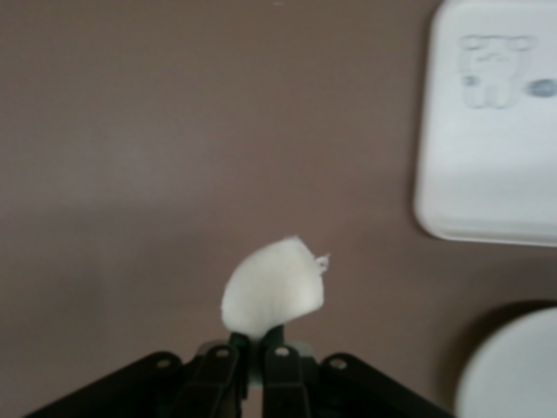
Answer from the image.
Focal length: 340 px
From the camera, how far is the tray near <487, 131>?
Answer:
30.2 cm
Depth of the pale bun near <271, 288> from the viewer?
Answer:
13.9 cm
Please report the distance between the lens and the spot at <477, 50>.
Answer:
29.4 cm
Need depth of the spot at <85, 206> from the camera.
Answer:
34.7 cm
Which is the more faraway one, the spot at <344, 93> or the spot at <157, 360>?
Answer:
The spot at <344, 93>
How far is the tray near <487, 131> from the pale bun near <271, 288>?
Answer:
27.2 cm
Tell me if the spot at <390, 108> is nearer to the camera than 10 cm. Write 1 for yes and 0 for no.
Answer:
0
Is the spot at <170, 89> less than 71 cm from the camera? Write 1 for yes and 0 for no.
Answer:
1
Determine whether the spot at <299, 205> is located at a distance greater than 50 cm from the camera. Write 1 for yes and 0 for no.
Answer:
0
